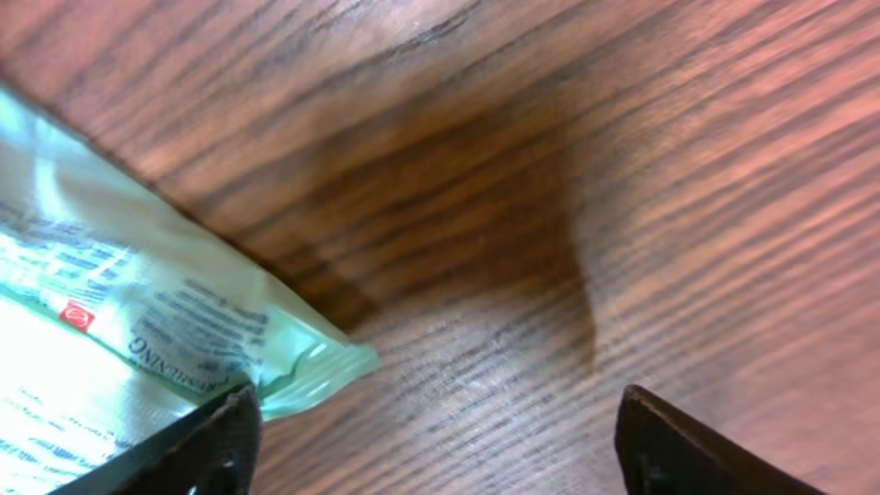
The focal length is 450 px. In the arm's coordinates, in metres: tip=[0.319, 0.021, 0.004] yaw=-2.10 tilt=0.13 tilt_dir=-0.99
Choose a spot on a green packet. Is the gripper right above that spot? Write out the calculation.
Green packet: pixel (114, 267)
Where the gripper would land: (432, 374)
Error right in the picture ≈ -0.069 m
Error up in the picture ≈ 0.028 m
Picture right, in the arm's axes = (cos(yaw), sin(yaw)) = (cos(-2.10), sin(-2.10)) = (-0.505, -0.863)
Picture up, in the arm's axes = (-sin(yaw), cos(yaw)) = (0.863, -0.505)
Move = error right * picture right + error up * picture up = -0.069 * (-0.505, -0.863) + 0.028 * (0.863, -0.505) = (0.059, 0.045) m
Target = tip + move = (0.319, 0.021) + (0.059, 0.045) = (0.378, 0.066) m
Distance to move = sqrt(0.059^2 + 0.045^2) = 0.074 m
Lined up (within 0.02 m)? 0.074 >= 0.02, so no
